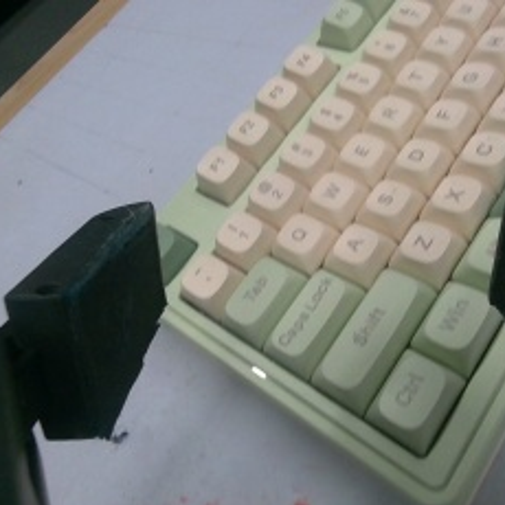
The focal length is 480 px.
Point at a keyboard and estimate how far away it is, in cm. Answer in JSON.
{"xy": [446, 108], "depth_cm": 16.2}
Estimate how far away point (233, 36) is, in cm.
29.5
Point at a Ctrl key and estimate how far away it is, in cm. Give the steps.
Position in the image: (420, 389)
Endpoints: (393, 439), (436, 364)
Span in pixels = sqrt((436 - 393)**2 + (439 - 364)**2) = 86 px
True span ~ 2.2 cm
Distance from the camera = focal length * true span / span in pixels = 480 * 2.2 / 86 = 12.3 cm
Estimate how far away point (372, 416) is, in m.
0.125
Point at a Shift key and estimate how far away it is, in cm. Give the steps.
Position in the image: (376, 334)
Endpoints: (335, 398), (411, 279)
Span in pixels = sqrt((411 - 335)**2 + (398 - 279)**2) = 141 px
True span ~ 3.9 cm
Distance from the camera = focal length * true span / span in pixels = 480 * 3.9 / 141 = 13.3 cm
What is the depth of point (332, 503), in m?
0.141
